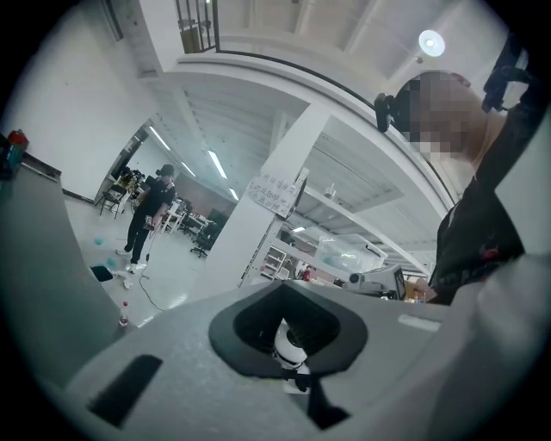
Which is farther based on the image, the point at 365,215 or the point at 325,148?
the point at 365,215

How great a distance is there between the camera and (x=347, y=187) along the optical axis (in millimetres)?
2123

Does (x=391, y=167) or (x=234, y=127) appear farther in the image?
(x=234, y=127)

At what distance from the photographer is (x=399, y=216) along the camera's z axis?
1.854 meters

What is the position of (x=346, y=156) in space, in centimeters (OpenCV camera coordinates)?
(94.6, -86.5, 158.5)

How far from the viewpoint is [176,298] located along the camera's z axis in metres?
1.488

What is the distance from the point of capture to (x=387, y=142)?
3.436 feet

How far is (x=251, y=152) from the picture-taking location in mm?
2519

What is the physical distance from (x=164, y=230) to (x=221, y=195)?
2.238 m

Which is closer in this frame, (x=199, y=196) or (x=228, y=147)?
(x=228, y=147)

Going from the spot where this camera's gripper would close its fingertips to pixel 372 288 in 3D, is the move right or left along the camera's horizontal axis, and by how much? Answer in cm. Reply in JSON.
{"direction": "right", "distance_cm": 15.8}

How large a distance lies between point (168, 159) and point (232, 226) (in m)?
5.406

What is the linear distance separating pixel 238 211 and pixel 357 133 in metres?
1.295

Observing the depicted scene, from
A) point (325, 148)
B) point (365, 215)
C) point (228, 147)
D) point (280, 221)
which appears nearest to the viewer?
point (280, 221)

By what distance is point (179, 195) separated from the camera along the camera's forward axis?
13.345 feet

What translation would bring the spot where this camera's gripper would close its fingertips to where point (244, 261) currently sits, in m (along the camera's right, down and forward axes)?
(-0.187, 0.177, 0.561)

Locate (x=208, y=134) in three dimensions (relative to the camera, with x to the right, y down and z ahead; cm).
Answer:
(-160.9, -195.0, 250.9)

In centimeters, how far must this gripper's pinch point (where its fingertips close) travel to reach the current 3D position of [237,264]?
62.6

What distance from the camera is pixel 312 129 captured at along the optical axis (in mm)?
899

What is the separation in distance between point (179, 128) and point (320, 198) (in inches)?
164.69

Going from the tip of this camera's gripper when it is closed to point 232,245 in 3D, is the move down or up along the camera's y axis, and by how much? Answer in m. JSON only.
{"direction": "down", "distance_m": 0.088}

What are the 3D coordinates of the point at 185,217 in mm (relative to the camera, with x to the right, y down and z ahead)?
(-3235, -42, 3998)

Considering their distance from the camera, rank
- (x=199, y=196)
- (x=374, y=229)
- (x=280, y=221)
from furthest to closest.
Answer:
1. (x=199, y=196)
2. (x=374, y=229)
3. (x=280, y=221)

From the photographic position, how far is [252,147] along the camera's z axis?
2370 millimetres

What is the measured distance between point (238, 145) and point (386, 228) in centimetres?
367.1

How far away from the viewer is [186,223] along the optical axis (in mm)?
4009

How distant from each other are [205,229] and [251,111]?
3769mm
